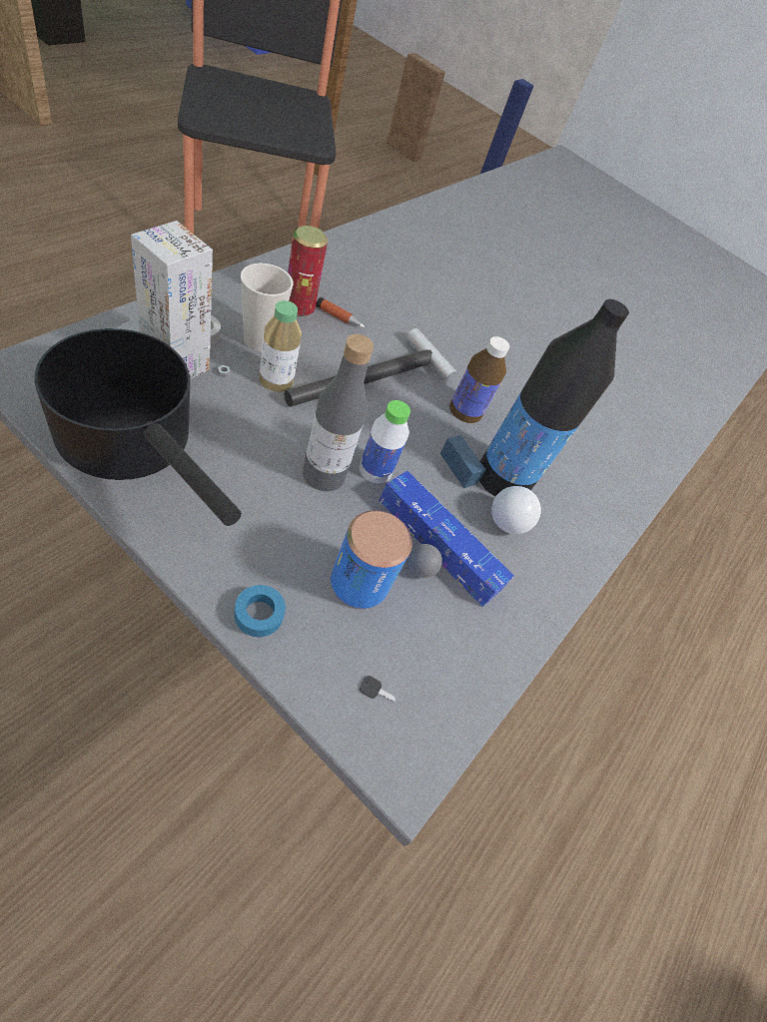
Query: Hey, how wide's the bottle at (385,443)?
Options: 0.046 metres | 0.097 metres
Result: 0.046 metres
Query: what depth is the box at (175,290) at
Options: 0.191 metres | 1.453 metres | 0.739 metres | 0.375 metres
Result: 0.739 metres
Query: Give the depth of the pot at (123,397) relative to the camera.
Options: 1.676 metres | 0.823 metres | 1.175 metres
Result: 0.823 metres
